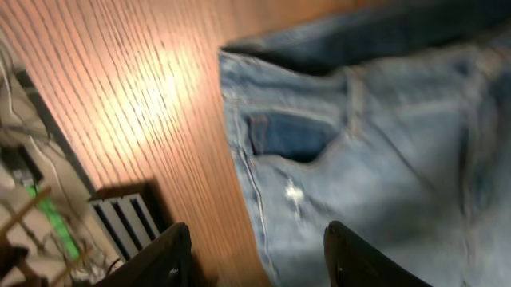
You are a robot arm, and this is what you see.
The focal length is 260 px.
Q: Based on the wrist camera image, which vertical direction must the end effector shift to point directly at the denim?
Looks like up.
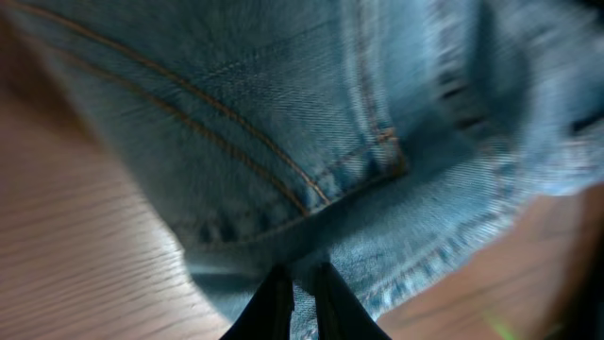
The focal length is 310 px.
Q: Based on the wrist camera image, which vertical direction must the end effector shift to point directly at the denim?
Looks like up.
